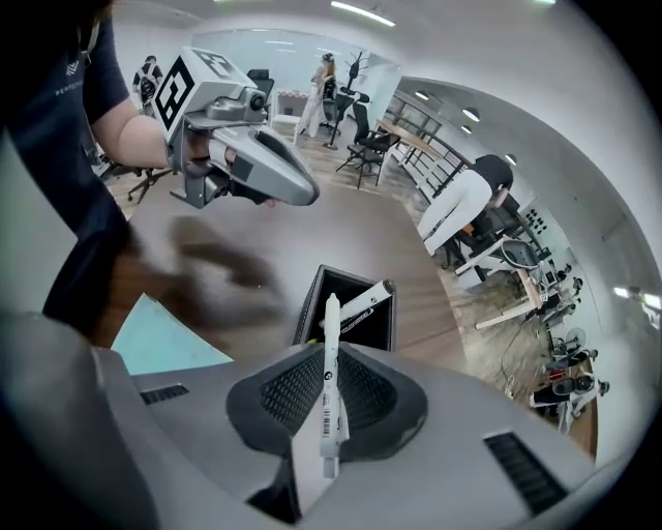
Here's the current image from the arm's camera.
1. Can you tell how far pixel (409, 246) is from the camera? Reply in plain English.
39.9 cm from the camera.
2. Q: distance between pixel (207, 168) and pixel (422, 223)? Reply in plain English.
168.8 cm
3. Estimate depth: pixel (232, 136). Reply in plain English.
Looks like 9.5 cm.
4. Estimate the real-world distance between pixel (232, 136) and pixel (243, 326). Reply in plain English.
The distance is about 22.9 cm.
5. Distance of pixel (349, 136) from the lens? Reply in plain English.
It's about 297.7 cm away.
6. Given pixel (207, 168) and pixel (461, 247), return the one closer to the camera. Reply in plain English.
Pixel (207, 168), I think.
